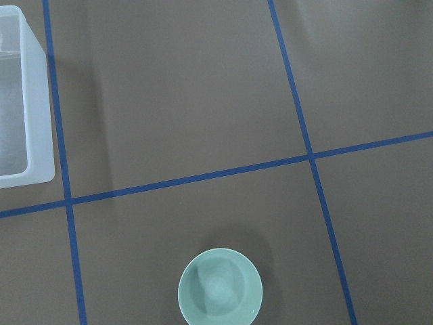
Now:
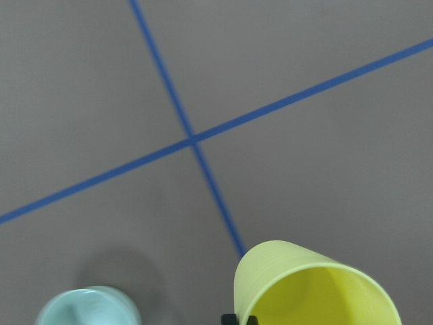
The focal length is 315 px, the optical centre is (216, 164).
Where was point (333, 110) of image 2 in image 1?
[407, 156]
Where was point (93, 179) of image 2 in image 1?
[234, 170]
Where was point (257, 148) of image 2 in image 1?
[355, 172]
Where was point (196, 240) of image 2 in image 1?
[305, 230]
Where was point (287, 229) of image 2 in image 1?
[370, 234]
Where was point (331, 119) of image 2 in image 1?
[405, 162]
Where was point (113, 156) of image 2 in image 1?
[251, 156]
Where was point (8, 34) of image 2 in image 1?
[185, 50]
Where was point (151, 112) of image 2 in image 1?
[284, 131]
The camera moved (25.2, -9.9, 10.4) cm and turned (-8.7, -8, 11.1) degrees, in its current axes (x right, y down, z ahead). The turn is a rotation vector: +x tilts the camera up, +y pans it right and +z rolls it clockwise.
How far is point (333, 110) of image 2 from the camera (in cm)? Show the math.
Match in image 1: (407, 156)
Lens distortion: small
With the camera's turn undone = (407, 156) rotated by (8.7, 8, -11.1) degrees = (468, 58)
Disparity in x = 468 - 333 = 135 px
Pixels from centre = 468 - 216 = 252 px
Depth = (focal length * move right - pixels from centre * move ahead) / disparity = (315 * 25.2 - 252 * 10.4) / 135 = (7938 - 2620.8) / 135 = 5317.2 / 135 = 39.4 cm
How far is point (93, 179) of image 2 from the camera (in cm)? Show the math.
Match in image 1: (234, 170)
Lens distortion: small
With the camera's turn undone = (234, 170) rotated by (8.7, 8, -11.1) degrees = (275, 114)
Disparity in x = 275 - 93 = 182 px
Pixels from centre = 275 - 216 = 59 px
Depth = (focal length * move right - pixels from centre * move ahead) / disparity = (315 * 25.2 - 59 * 10.4) / 182 = (7938 - 613.6) / 182 = 7324.4 / 182 = 40.2 cm
